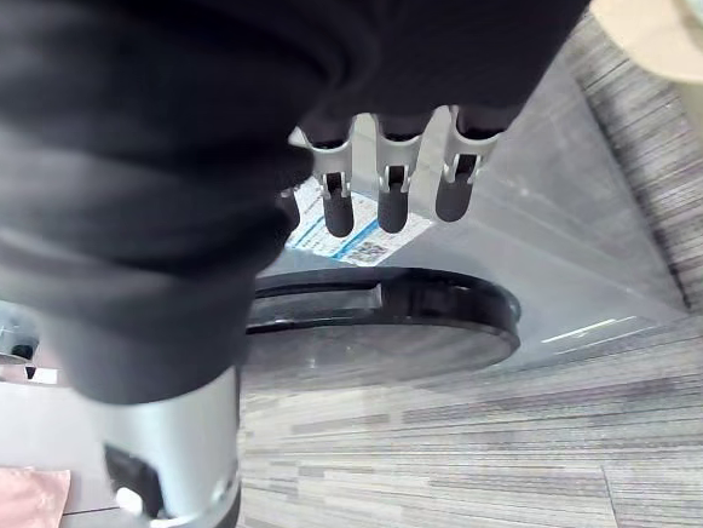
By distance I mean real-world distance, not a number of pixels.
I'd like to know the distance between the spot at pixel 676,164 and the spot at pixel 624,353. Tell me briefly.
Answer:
Somewhere around 0.249 m.
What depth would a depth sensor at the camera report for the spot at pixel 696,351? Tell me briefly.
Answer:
The spot at pixel 696,351 sits about 0.461 m away.
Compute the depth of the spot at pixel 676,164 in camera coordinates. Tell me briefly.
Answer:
0.510 m.
